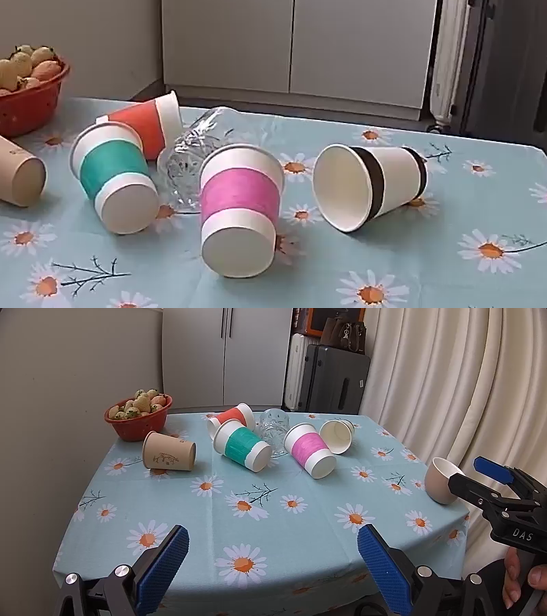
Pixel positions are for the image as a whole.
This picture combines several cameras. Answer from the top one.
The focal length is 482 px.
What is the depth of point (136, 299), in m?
0.34
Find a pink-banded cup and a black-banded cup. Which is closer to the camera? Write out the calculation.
Pink-banded cup: at (239, 211), depth ~ 35.0 cm
Black-banded cup: at (369, 186), depth ~ 39.1 cm
Comparison: 35.0 < 39.1
Closer: pink-banded cup
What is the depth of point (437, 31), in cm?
158.3
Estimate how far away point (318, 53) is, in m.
1.70
